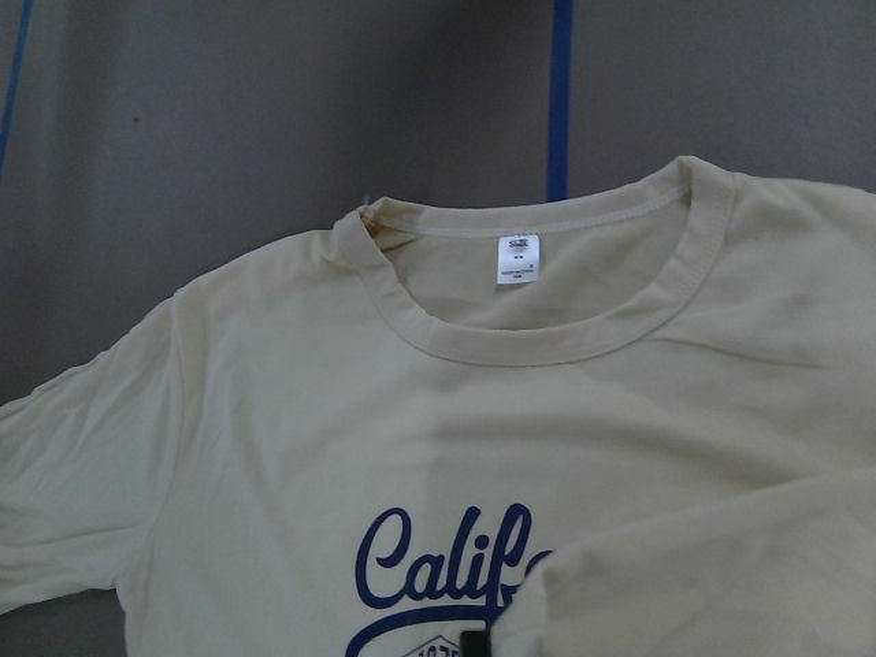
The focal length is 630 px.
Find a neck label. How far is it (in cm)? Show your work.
Pixel: (519, 256)
Edge pixels: (518, 234), (518, 284)
Span in pixels = 284 - 234 = 50 px
Actual span ≈ 2.6 cm
Depth = focal length * actual span / span in pixels = 630 * 2.6 / 50 = 32.8 cm
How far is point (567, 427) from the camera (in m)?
0.29
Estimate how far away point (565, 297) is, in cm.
30.6
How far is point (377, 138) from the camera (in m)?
0.36
